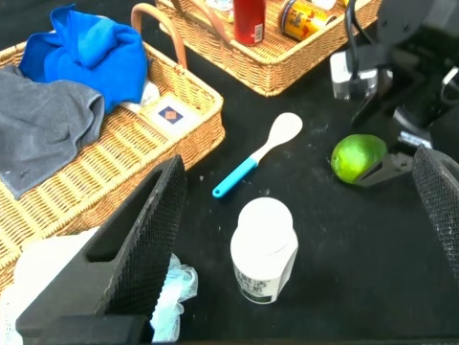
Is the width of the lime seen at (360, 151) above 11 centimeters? No
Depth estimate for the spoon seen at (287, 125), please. Approx. 46.9 centimeters
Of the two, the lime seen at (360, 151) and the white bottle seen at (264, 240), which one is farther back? The lime
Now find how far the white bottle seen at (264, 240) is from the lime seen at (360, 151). Approx. 21.0 centimeters
